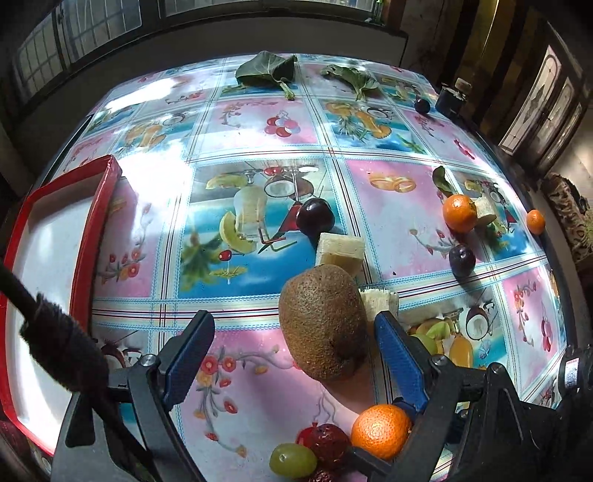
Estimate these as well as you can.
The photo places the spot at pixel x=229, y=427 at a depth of 0.104 m.
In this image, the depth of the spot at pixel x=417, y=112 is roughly 0.305 m.
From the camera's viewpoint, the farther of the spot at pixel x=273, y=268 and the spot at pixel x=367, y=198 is the spot at pixel x=367, y=198.
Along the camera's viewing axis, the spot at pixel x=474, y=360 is 0.126 m out.
